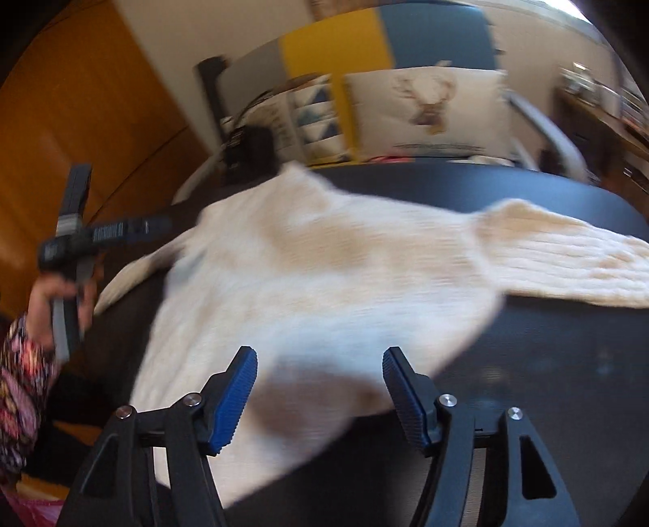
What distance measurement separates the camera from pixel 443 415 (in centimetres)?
6.3

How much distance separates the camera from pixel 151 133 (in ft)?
3.41

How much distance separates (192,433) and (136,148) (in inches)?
61.97

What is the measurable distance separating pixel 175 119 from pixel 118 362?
1577mm

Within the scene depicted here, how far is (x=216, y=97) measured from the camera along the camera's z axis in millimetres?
836

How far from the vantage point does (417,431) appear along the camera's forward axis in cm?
6.3

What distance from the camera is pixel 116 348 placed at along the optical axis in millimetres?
215

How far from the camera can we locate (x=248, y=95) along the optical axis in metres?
0.79

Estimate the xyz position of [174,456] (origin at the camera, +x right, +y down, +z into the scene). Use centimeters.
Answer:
(-3.8, 4.6, 4.6)

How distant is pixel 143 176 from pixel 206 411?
5.055 ft

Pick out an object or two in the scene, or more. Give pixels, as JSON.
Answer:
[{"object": "triangle-print cushion", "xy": [312, 118]}, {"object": "dark round table", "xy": [568, 365]}, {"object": "deer cushion", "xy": [426, 110]}, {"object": "black bag", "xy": [252, 150]}, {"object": "cream knit sweater", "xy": [325, 284]}]

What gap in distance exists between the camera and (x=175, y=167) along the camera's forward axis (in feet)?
4.23

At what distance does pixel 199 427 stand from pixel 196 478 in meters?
0.02

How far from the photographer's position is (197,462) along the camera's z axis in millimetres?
46

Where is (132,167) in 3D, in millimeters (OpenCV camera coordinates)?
(-1022, -650, 984)
